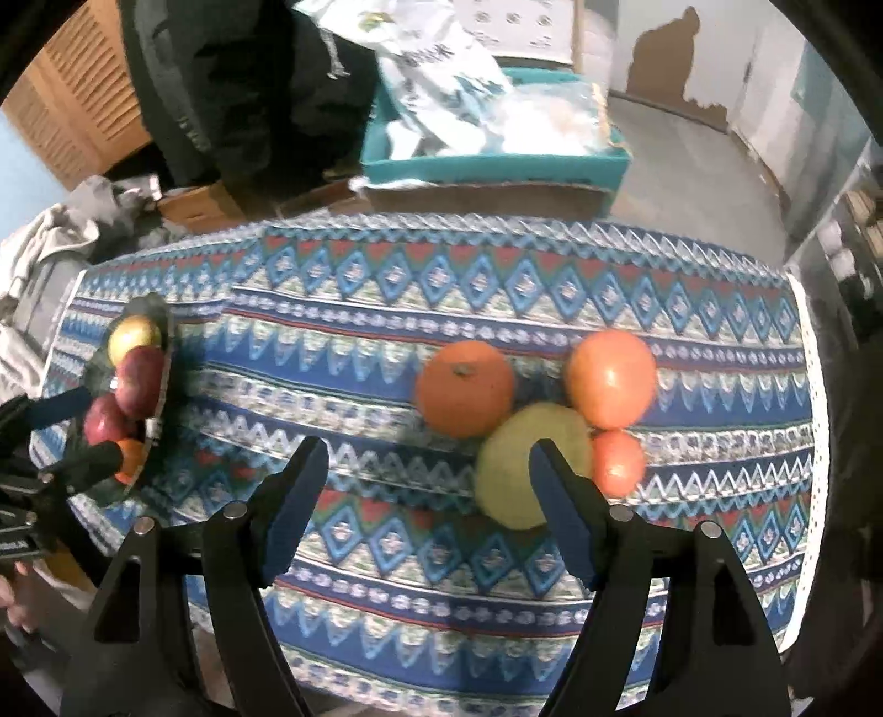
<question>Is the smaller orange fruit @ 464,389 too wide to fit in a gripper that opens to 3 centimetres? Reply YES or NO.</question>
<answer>YES</answer>
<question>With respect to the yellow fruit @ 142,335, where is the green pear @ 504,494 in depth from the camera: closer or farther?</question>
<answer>closer</answer>
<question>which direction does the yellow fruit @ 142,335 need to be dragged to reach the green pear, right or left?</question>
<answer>right</answer>
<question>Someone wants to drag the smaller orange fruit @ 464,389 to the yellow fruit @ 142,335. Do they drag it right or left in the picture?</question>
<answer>left</answer>
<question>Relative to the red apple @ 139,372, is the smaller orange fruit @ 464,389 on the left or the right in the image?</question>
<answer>right</answer>
